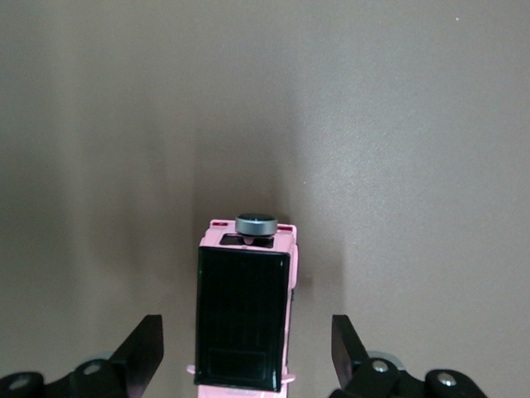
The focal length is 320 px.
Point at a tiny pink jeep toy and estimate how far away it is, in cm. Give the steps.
Position in the image: (247, 253)
Edges: (197, 304), (290, 307)
Size in pixels = √((290 − 197)² + (307 − 304)²) = 93 px
Real size ≈ 4.3 cm
Distance = focal length × real size / size in pixels = 320 × 4.3 / 93 = 14.8 cm
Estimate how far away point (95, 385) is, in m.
0.10
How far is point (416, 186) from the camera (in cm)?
18.5
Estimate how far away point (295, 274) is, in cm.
18.5
